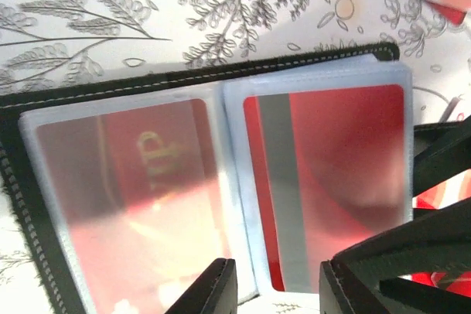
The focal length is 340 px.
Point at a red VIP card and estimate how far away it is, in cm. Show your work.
Pixel: (325, 134)
Opposite edges: (258, 196), (405, 183)
Apparent size = √((405 - 258)² + (196 - 183)²) = 148 px
Real size ≈ 5.4 cm
Depth = focal length · real size / apparent size = 340 · 5.4 / 148 = 12.4 cm
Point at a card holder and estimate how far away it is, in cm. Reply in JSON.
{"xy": [2, 110], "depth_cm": 10.5}
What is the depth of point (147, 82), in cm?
11.8
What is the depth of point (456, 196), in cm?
18.6
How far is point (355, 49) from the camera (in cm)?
14.5
